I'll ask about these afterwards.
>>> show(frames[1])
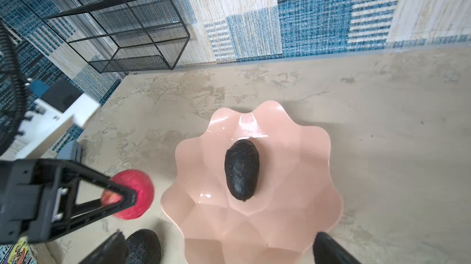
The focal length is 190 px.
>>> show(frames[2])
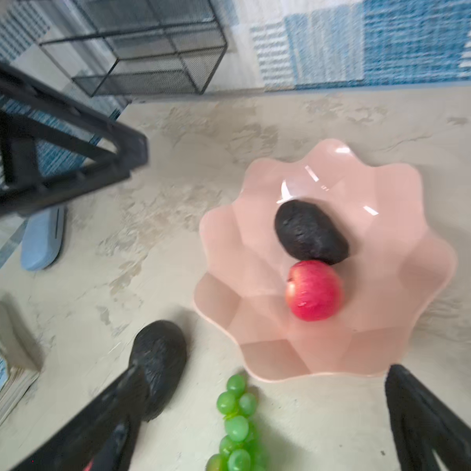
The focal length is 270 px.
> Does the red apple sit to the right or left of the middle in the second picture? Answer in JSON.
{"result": "right"}
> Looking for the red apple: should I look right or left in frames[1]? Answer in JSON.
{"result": "left"}
